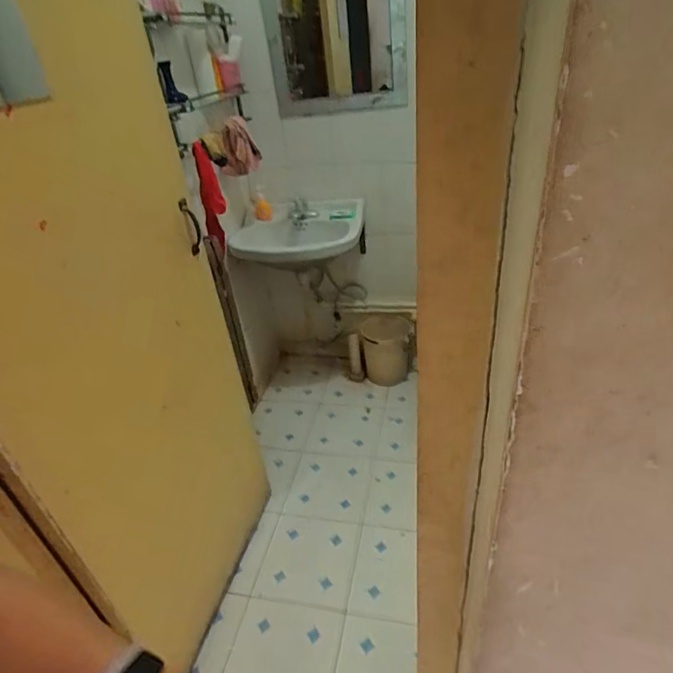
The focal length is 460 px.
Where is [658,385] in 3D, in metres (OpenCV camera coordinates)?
(0.145, 0.022, 0.208)

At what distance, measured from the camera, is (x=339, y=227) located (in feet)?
6.19

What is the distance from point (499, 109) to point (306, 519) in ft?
5.23

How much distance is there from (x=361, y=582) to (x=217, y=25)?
1.95 metres

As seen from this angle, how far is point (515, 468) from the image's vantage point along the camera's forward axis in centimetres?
25.9

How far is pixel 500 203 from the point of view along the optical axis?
0.28m

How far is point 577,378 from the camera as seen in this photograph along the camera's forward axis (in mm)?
215

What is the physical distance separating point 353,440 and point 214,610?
82.6 centimetres

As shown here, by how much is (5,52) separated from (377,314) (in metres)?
1.78

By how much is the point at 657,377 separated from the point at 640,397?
0.040ft

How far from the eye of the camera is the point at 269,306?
7.640ft

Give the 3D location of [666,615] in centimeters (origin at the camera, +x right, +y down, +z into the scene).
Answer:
(21.6, 18.3, 30.4)

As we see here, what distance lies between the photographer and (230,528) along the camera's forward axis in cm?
141.8

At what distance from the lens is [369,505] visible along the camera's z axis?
1.66 m

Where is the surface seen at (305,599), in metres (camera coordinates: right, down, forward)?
(-0.094, 0.792, 1.396)

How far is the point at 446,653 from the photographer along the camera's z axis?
23.48 inches

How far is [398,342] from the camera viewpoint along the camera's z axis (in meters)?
2.00

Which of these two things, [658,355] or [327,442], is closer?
[658,355]

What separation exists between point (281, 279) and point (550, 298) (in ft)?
6.99

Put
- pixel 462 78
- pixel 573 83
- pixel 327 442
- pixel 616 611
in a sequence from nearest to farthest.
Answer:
1. pixel 573 83
2. pixel 462 78
3. pixel 616 611
4. pixel 327 442

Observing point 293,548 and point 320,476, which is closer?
point 293,548

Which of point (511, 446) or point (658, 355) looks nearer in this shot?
point (658, 355)

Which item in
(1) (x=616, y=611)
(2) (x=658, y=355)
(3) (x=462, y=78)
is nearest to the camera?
(2) (x=658, y=355)
